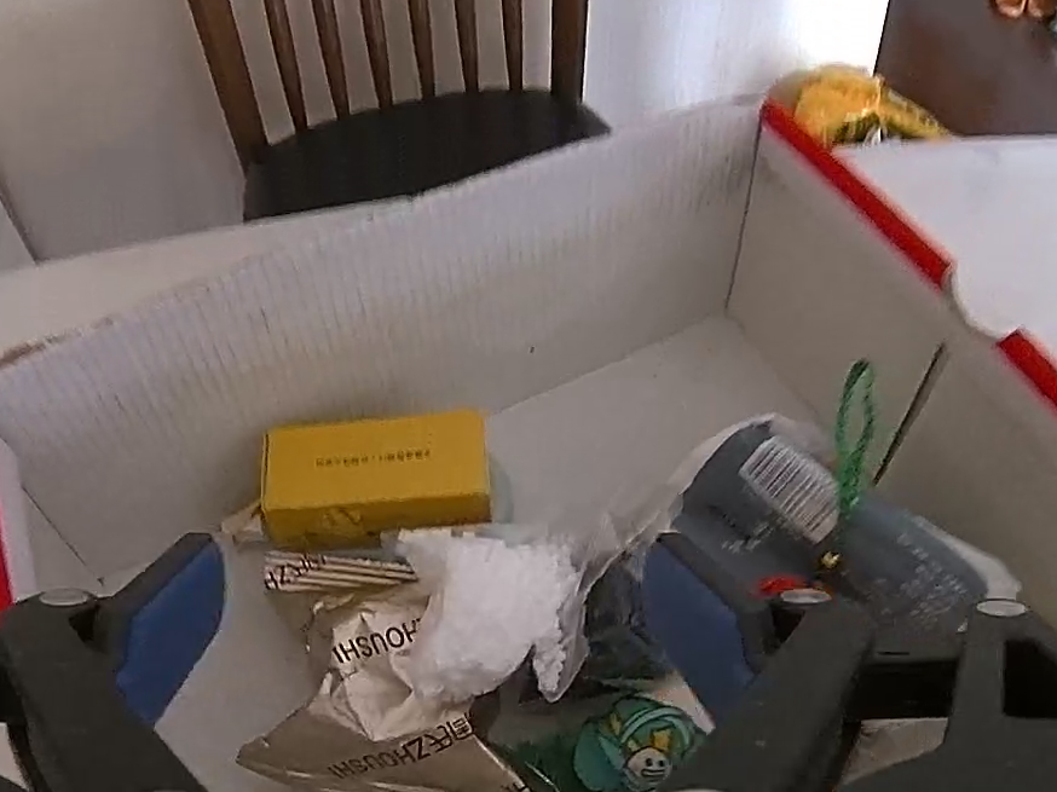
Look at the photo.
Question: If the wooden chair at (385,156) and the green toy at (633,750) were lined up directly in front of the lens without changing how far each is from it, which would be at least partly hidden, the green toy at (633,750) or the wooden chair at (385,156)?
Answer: The wooden chair.

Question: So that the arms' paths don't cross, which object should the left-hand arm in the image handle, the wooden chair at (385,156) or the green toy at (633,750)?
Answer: The wooden chair.

